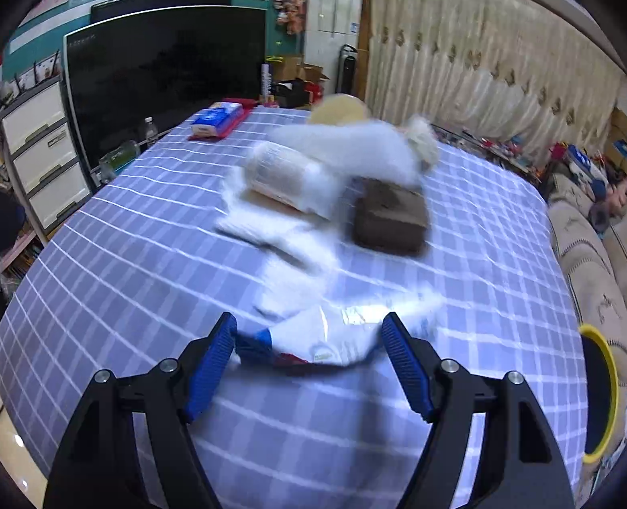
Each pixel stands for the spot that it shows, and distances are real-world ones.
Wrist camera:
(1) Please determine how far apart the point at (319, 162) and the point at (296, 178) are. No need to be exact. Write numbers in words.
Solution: two centimetres
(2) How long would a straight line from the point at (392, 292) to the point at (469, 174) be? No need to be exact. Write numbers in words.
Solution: twenty-seven centimetres
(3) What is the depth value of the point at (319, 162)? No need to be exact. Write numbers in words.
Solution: eighteen centimetres
